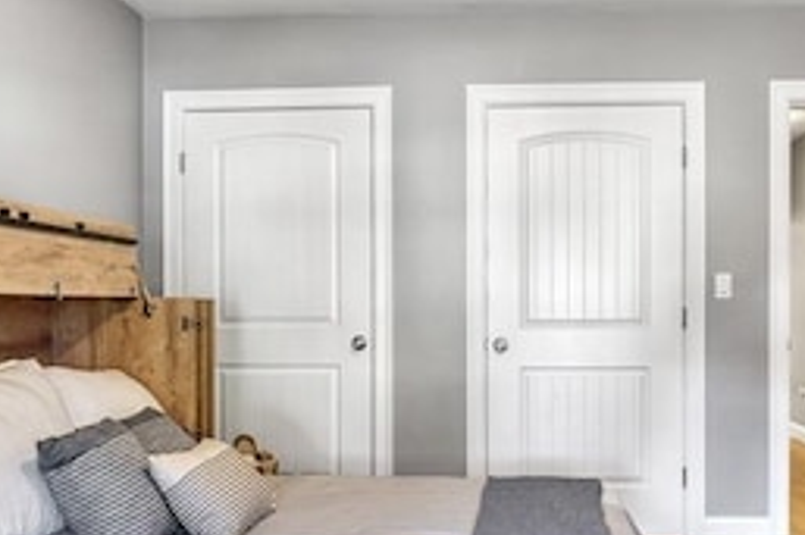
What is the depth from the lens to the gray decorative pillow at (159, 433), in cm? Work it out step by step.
Opposite edges: (123, 420), (196, 444)
Physical size parallel to the image plane ≈ 22.2 cm
Apparent size = √((196 − 123)² + (444 − 420)²) = 77 px
Focal length ≈ 850 px
Depth = focal length × physical size ÷ apparent size = 850 × 22.2 ÷ 77 = 245.1 cm
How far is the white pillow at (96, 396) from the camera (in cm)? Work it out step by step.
Opposite edges: (44, 370), (162, 407)
Physical size parallel to the image plane ≈ 36.5 cm
Apparent size = √((162 − 44)² + (407 − 370)²) = 124 px
Depth = focal length × physical size ÷ apparent size = 850 × 36.5 ÷ 124 = 250.2 cm
